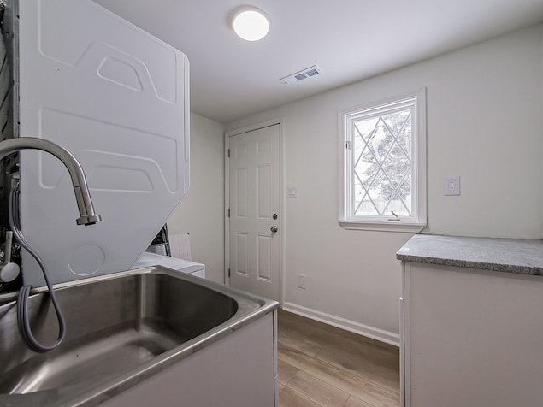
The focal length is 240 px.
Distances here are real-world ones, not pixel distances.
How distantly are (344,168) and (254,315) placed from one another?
1.85 meters

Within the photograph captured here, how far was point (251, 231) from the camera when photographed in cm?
290

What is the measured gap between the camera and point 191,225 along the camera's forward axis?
110 inches

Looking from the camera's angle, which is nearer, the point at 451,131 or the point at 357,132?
the point at 451,131

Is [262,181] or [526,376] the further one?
[262,181]

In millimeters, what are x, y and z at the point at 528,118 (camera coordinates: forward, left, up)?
(1496, -1601, 531)

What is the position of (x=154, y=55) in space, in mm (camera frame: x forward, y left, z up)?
(996, 485, 615)

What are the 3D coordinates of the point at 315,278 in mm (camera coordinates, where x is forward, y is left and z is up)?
(2392, -434, -743)

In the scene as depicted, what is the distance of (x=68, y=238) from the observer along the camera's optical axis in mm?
806

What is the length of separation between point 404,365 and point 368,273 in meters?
1.01

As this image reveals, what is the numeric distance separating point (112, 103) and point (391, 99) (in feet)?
6.43

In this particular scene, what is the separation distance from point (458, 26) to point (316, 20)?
0.89 metres

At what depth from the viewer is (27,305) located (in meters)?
0.69

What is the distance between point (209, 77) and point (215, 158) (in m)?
1.12

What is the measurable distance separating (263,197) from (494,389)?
7.33 feet

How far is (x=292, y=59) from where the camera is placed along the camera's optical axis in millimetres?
1811

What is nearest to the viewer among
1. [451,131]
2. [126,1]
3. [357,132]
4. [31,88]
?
[31,88]

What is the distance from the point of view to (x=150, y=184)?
100 cm

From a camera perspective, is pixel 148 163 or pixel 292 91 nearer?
pixel 148 163

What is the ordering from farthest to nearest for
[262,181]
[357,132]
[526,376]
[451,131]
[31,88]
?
1. [262,181]
2. [357,132]
3. [451,131]
4. [526,376]
5. [31,88]

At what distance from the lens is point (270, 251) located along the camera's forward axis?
2.74 meters

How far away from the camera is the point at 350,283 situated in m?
2.17

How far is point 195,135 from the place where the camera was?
2.82 m
